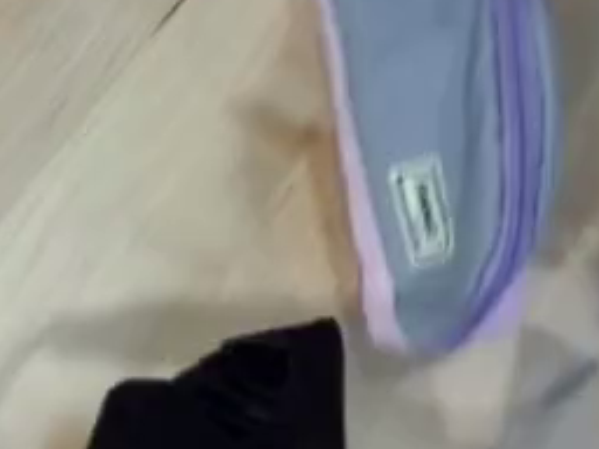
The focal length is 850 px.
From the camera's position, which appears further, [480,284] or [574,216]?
[574,216]

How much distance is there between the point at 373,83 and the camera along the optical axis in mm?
350

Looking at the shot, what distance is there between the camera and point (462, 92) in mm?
318

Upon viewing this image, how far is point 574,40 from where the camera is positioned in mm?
411

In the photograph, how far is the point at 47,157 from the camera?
380 millimetres

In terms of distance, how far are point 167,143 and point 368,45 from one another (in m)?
0.100

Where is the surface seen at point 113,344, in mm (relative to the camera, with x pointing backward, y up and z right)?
(-366, -52, -79)

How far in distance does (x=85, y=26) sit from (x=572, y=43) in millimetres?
227

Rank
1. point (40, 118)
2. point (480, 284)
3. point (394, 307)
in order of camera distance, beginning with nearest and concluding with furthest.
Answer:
point (480, 284) → point (394, 307) → point (40, 118)

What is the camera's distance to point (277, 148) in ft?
1.274

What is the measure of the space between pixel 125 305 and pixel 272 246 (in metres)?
0.068

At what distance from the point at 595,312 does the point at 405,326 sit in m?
0.094

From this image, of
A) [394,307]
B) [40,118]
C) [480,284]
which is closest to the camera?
[480,284]

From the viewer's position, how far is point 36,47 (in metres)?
0.390

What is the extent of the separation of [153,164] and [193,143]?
0.065ft

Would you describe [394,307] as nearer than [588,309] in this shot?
Yes

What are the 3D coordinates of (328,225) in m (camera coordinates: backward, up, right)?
(-0.383, -0.001, 0.013)

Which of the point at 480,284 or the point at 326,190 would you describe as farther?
the point at 326,190

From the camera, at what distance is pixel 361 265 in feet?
1.217

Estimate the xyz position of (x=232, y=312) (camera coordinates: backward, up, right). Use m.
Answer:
(-0.372, -0.038, -0.029)

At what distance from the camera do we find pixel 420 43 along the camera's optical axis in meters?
0.335

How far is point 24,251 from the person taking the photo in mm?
371

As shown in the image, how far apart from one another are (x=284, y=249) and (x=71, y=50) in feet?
0.425
